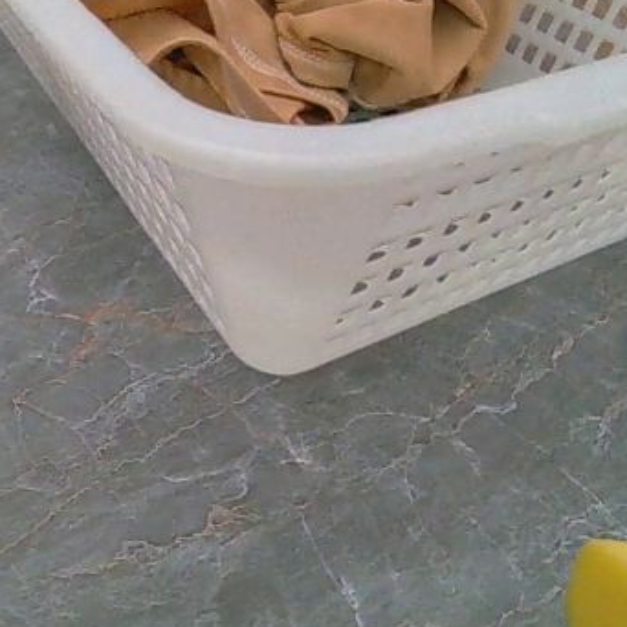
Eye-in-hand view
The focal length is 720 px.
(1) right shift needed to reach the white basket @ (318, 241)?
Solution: yes
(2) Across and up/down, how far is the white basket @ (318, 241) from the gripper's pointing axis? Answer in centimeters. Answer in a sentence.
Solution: Move the gripper 2.2 cm right and 2.1 cm up.
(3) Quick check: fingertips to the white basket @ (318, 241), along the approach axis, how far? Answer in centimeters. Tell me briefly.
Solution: The white basket @ (318, 241): 6.8 cm.
